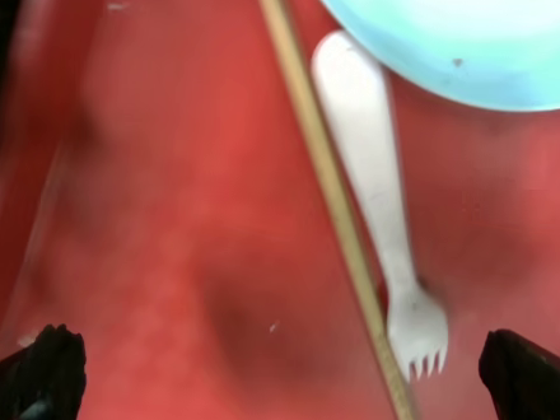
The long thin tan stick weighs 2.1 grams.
Q1. How far do you reckon the white plastic fork at column 381, row 219 is from the spot at pixel column 246, row 236? (Unit: cm) Just the number.
A1. 5.1

Q2. How far from the camera would you say the spot at pixel column 285, row 103 is? (Unit: cm) Just the number.
A2. 13.9

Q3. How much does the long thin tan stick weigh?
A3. 2.1 grams

Q4. Tell me: the spot at pixel column 246, row 236 or the spot at pixel column 210, row 61, which is nearer the camera?
A4. spot at pixel column 210, row 61

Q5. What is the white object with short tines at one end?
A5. It is a small white fork.

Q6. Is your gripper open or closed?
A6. My gripper is open.

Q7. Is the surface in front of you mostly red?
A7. Yes, the surface is mostly red.

Q8. How far off is the white plastic fork at column 381, row 219 from whoever took this picture? (Unit: cm) Just the number.
A8. 15.5

